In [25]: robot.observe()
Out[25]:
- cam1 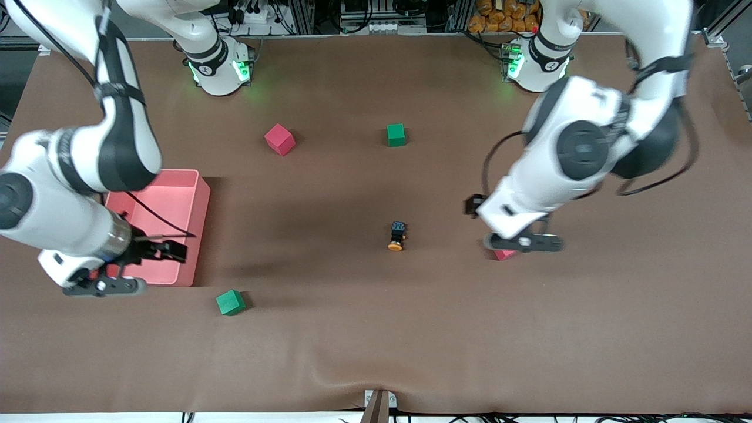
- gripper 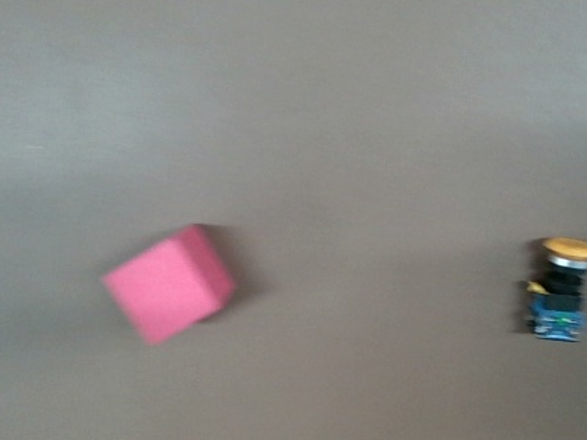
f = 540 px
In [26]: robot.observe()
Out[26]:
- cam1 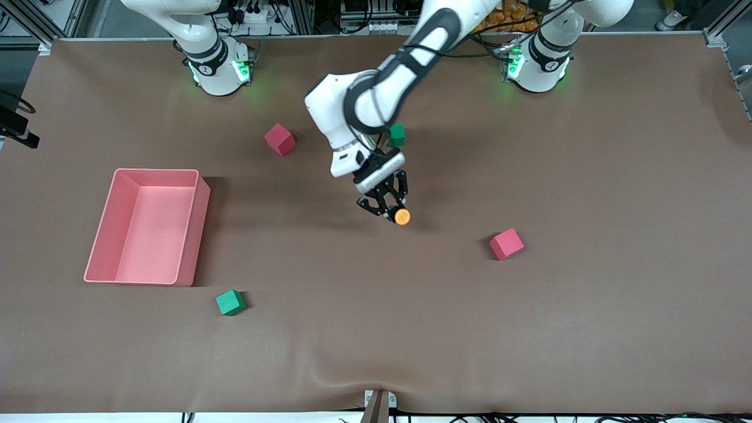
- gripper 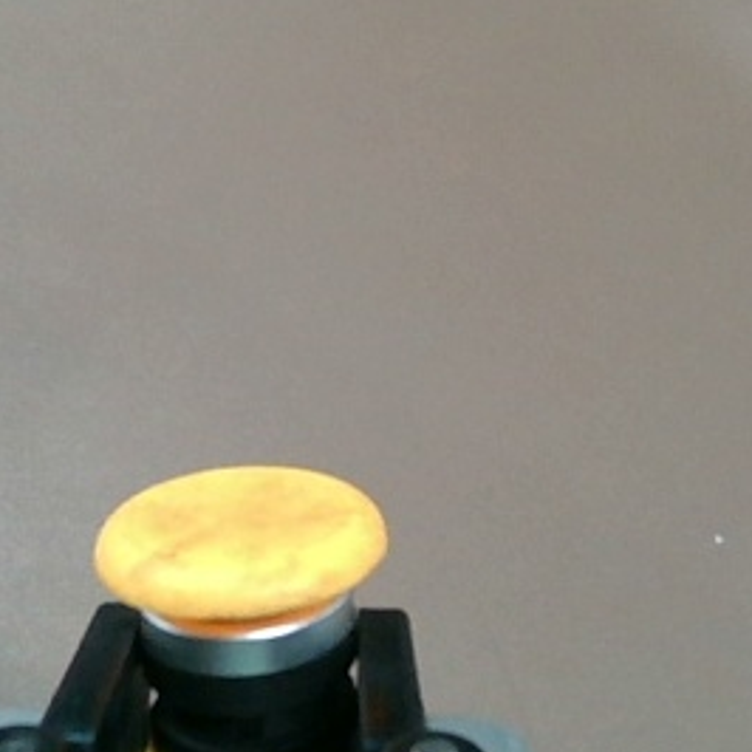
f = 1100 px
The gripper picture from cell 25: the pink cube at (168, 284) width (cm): 8.3
